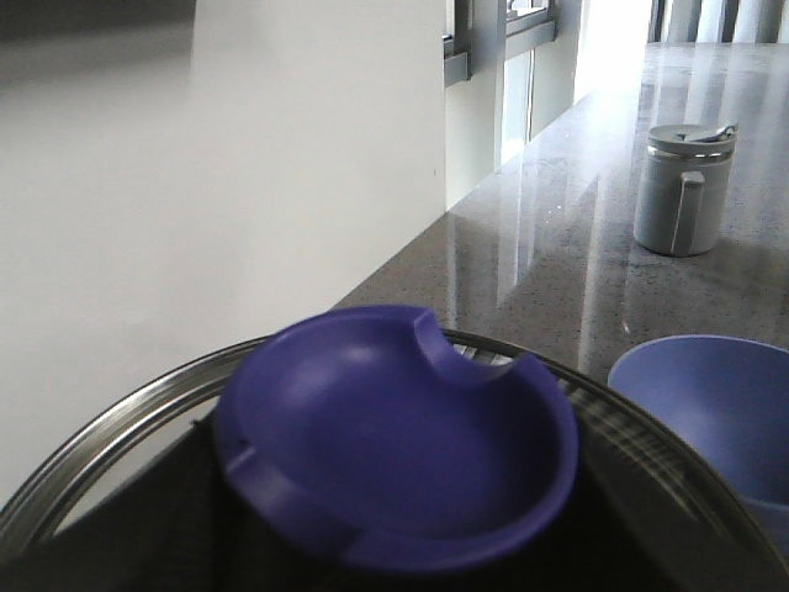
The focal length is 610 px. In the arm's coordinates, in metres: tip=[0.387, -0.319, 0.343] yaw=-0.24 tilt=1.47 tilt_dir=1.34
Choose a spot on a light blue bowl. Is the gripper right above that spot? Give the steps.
Light blue bowl: at (719, 389)
Where the gripper would land: (392, 444)
Offset right in the image: about 0.204 m
Offset up in the image: about 0.242 m
Image right, in the arm's axes = (cos(yaw), sin(yaw)) = (cos(-0.24), sin(-0.24)) = (0.971, -0.238)
Image up, in the arm's axes = (-sin(yaw), cos(yaw)) = (0.238, 0.971)
Move = offset right * image right + offset up * image up = 0.204 * (0.971, -0.238) + 0.242 * (0.238, 0.971) = (0.256, 0.186) m
Target = tip + move = (0.387, -0.319) + (0.256, 0.186) = (0.643, -0.133) m
Length of the move = sqrt(0.256^2 + 0.186^2) = 0.316 m
Lined up (within 0.02 m)? 0.316 >= 0.02, so no
